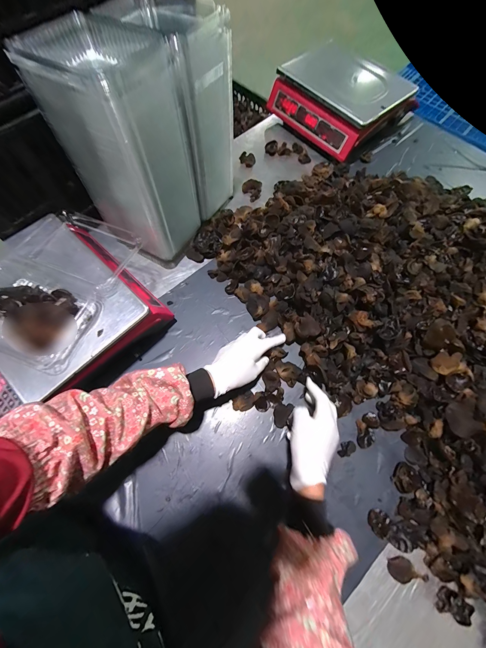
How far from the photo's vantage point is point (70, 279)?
0.438m

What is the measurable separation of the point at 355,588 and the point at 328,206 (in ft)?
2.100

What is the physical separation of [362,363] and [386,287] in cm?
14.5

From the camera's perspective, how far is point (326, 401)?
407 millimetres

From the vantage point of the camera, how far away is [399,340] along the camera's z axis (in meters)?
0.446

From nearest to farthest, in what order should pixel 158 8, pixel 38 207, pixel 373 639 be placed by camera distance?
pixel 373 639 < pixel 158 8 < pixel 38 207

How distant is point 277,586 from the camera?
0.288 metres

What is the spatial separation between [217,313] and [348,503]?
401 millimetres

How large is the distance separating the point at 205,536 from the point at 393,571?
28.4 cm

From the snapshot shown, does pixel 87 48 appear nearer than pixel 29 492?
No

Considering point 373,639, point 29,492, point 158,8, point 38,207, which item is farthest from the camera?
point 38,207

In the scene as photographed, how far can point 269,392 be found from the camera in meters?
0.476

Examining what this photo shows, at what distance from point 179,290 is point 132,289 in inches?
4.30

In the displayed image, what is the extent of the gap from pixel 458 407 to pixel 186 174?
0.606 metres

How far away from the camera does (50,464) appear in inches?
10.73

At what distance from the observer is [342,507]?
42.3cm

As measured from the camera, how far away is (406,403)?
45.9 centimetres

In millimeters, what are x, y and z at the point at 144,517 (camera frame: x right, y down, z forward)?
(-153, 302, 409)

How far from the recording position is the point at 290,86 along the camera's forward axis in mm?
665

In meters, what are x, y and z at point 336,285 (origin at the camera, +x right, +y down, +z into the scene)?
(0.178, -0.073, 0.498)

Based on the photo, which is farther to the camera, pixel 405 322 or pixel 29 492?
pixel 405 322

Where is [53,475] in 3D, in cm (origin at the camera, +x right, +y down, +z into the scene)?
(-19.9, 15.9, 27.5)

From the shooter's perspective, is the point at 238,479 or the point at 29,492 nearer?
the point at 29,492
